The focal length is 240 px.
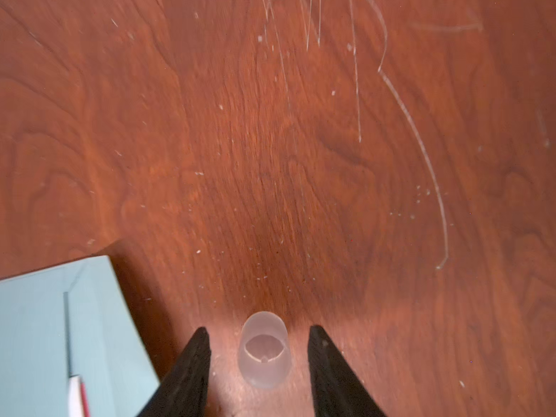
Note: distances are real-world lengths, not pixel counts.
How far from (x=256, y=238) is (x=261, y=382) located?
2.86 inches

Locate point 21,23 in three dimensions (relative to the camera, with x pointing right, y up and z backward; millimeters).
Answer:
(-167, 113, -140)

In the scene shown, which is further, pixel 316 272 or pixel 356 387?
pixel 316 272

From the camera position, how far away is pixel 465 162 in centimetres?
14.9

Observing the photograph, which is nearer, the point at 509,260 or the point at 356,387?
the point at 356,387

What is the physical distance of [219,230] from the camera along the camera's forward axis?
139 millimetres

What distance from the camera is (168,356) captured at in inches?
5.21

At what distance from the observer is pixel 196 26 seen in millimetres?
146

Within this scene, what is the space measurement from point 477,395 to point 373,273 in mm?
81

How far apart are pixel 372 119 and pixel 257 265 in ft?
0.349

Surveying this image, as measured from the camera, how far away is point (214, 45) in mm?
146

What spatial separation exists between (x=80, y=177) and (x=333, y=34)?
17.6cm

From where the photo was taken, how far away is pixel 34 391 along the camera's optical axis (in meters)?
0.127

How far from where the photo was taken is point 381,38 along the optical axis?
15.1 centimetres

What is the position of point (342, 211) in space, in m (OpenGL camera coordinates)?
(0.037, -0.002, -0.143)

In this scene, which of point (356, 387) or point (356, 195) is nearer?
point (356, 387)

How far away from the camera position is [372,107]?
14.9 centimetres
